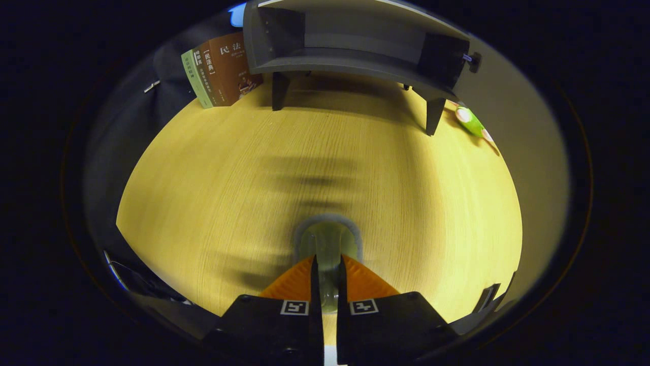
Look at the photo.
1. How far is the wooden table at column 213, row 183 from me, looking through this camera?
Around 209 mm
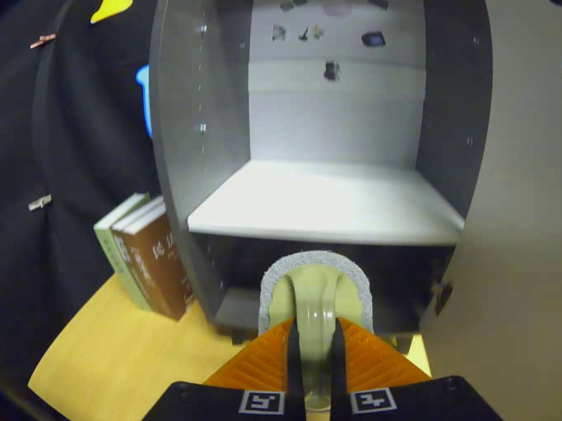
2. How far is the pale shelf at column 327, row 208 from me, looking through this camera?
Around 329 mm
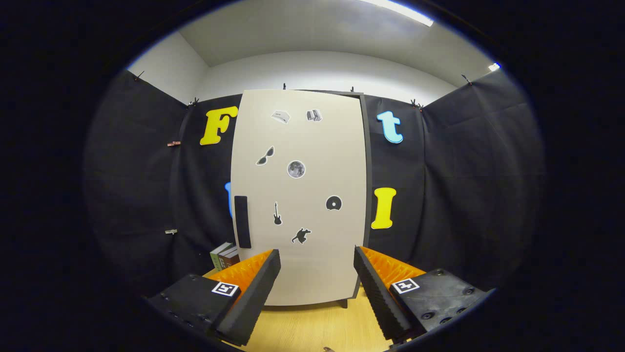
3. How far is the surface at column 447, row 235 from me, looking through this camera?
Around 711 mm
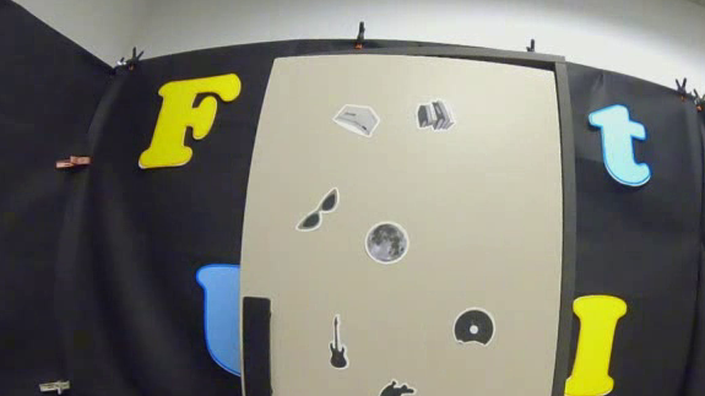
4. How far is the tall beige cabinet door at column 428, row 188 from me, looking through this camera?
Around 377 mm
